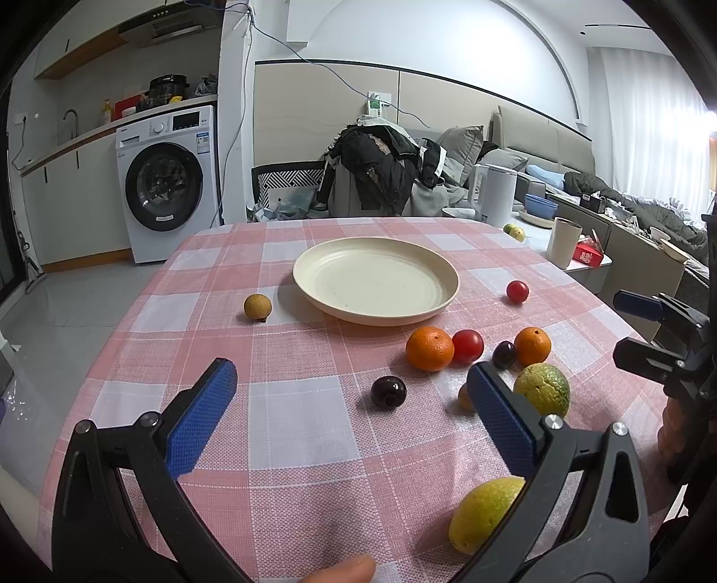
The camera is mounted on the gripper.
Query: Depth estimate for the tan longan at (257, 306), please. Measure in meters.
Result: Maybe 0.261 m.
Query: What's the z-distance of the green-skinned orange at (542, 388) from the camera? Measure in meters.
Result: 0.145 m or so.
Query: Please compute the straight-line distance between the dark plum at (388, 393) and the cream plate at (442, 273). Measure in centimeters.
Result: Around 21.0 cm.
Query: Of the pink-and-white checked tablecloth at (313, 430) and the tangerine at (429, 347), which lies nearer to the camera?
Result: The pink-and-white checked tablecloth is the nearer one.
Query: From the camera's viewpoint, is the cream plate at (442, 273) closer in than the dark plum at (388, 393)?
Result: no
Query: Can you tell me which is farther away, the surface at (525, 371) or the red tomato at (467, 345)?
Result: That would be the red tomato at (467, 345).
